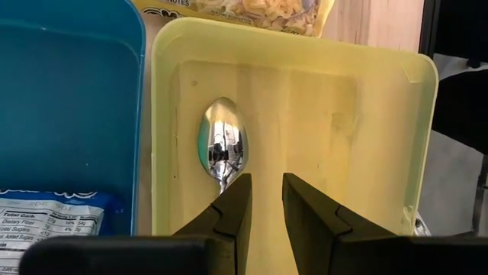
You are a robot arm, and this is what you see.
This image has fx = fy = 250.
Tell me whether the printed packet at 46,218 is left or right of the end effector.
The answer is left.

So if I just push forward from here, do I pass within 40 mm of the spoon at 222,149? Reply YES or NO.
YES

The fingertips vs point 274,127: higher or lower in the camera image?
In the camera image, the fingertips appear lower than point 274,127.

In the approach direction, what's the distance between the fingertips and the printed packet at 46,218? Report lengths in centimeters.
2.3 cm more.

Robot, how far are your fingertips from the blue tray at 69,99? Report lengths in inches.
It measures 5.8 in.

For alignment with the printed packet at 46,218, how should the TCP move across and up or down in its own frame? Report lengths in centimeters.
Move 12.9 cm left and 3.7 cm down.

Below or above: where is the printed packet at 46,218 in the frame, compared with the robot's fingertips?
In the frame, the printed packet at 46,218 is below the robot's fingertips.

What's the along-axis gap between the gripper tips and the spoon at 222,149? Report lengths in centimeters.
Looks like 6.7 cm.

